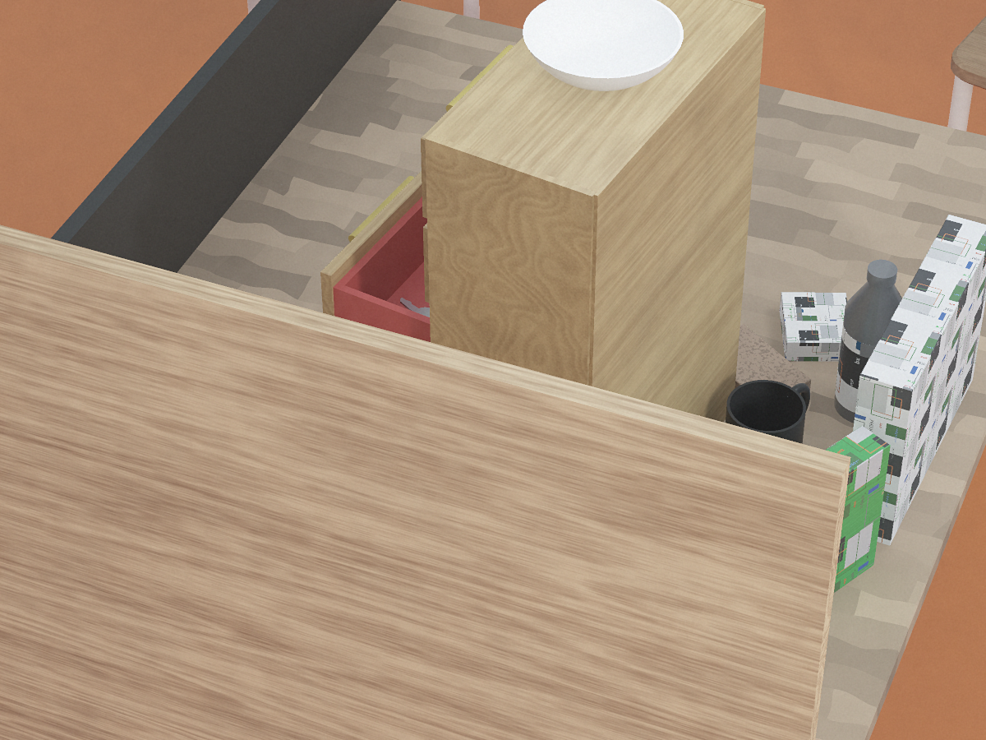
camera range to the box seen at 812,326:
2.71 m
the bowl seen at 603,41 camera distance:
2.27 m
pixel 764,390–the box seen at 812,326 distance:
0.17 m
range pixel 379,200 to the bowl seen at 603,41:
0.70 m
Euclidean distance pixel 66,509 to pixel 536,702:
0.43 m
measured distance pixel 553,146 to pixel 766,122:
0.93 m
pixel 536,702 range from camera:
2.00 m
pixel 766,122 distance from viewpoint:
3.04 m
